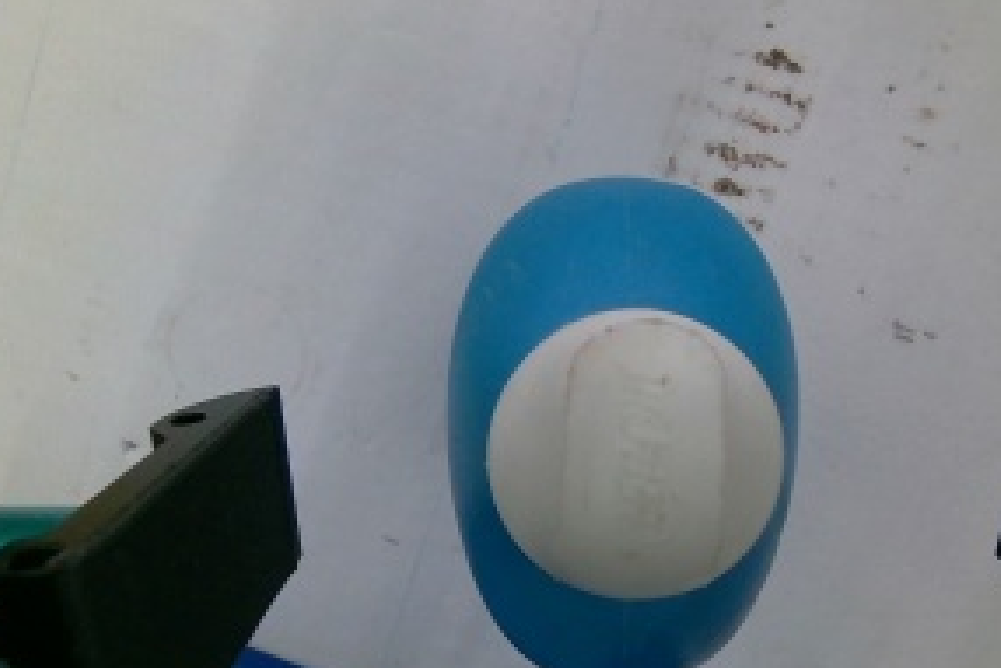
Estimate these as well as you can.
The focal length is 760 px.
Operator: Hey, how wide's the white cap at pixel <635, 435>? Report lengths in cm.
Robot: 3.2
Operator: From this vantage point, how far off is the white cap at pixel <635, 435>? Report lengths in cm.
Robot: 7.3
